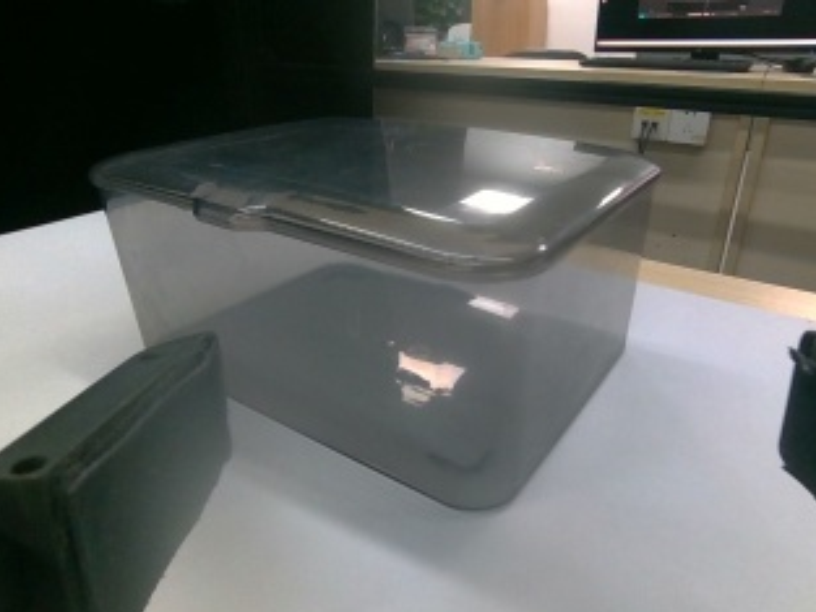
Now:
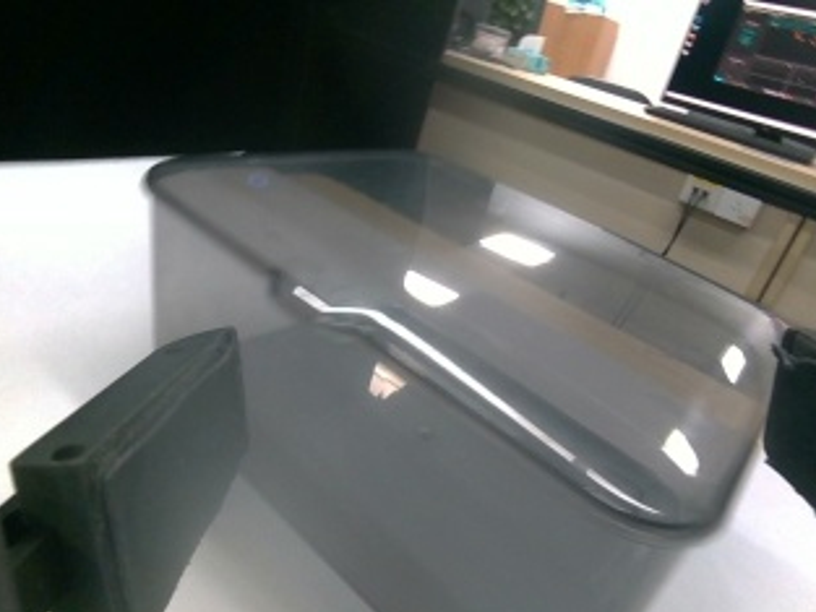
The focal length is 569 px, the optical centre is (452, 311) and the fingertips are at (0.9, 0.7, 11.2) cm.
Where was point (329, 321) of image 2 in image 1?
[239, 216]
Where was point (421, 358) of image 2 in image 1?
[309, 220]
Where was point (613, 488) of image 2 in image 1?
[465, 253]
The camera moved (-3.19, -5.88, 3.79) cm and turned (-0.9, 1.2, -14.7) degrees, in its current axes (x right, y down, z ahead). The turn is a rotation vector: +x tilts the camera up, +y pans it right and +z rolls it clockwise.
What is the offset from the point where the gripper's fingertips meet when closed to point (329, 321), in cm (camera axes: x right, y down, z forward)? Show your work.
Same point in image 1: (239, 216)
Lens distortion: small
With the camera's turn undone = (239, 216) rotated by (0.9, -1.2, 14.7) degrees = (257, 153)
Parallax in y = 153 − 321 = -168 px
Pixels from centre = 153 − 311 = -158 px
Depth = (focal length × move down − pixels from centre × move ahead) / parallax = (569 × (-5.88) − (-158) × 3.79) / (-168) = (-3345.72 − (-598.82)) / (-168) = -2746.9 / (-168) = 16.4 cm
Right of the camera = (x − centre x) × depth / focal length = (329 − 452) × 16.4 / 569 = -3.5 cm
Down from the camera = (y − centre y) × depth / focal length = (321 − 311) × 16.4 / 569 = 0.3 cm
From the fingertips = (right, down, depth) − fingertips = (-3.5, 0.3, 16.4) − (0.9, 0.7, 11.2) = (-4.4, -0.4, 5.2) cm
Between the fingers? no
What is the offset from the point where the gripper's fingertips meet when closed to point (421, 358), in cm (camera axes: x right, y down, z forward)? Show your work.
Same point in image 1: (309, 220)
Lens distortion: small
With the camera's turn undone = (309, 220) rotated by (0.9, -1.2, 14.7) degrees = (325, 175)
Parallax in y = 175 − 358 = -183 px
Pixels from centre = 175 − 311 = -136 px
Depth = (focal length × move down − pixels from centre × move ahead) / parallax = (569 × (-5.88) − (-136) × 3.79) / (-183) = (-3345.72 − (-515.44)) / (-183) = -2830.28 / (-183) = 15.5 cm
Right of the camera = (x − centre x) × depth / focal length = (421 − 452) × 15.5 / 569 = -0.8 cm
Down from the camera = (y − centre y) × depth / focal length = (358 − 311) × 15.5 / 569 = 1.3 cm
From the fingertips = (right, down, depth) − fingertips = (-0.8, 1.3, 15.5) − (0.9, 0.7, 11.2) = (-1.7, 0.6, 4.3) cm
Between the fingers? no
